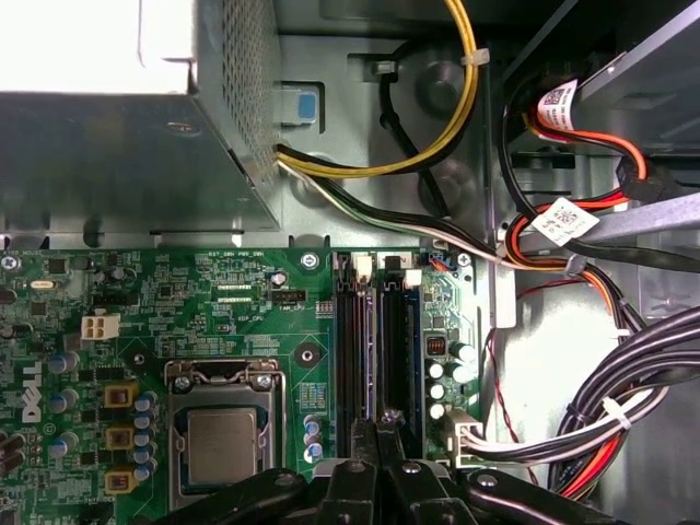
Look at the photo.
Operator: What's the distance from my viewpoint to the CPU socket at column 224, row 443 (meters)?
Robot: 0.190 m.
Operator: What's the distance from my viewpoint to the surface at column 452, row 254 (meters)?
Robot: 0.204 m.
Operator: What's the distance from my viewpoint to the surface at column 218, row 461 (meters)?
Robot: 0.190 m.
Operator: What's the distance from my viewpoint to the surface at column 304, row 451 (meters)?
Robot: 0.198 m.
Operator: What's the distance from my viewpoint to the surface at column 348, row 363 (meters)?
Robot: 0.198 m.
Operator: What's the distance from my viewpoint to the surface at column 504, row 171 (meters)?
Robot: 0.152 m.
